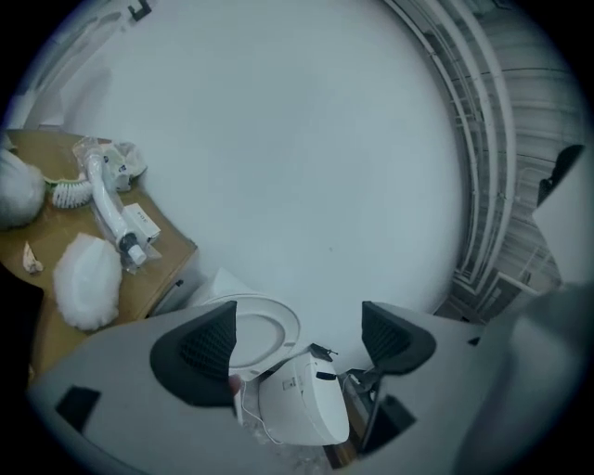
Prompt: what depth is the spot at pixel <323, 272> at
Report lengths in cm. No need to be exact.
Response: The camera is 63 centimeters from the spot at pixel <323, 272>.

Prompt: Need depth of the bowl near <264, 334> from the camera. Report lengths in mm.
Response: Depth: 362 millimeters.

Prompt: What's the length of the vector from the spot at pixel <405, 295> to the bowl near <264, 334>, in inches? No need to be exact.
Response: I'd say 49 inches.

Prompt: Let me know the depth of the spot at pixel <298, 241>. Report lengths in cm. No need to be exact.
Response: 54 centimeters or so.

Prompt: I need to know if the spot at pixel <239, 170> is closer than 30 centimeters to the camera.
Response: No

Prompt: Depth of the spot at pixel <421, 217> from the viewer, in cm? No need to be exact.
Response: That's 74 centimeters.

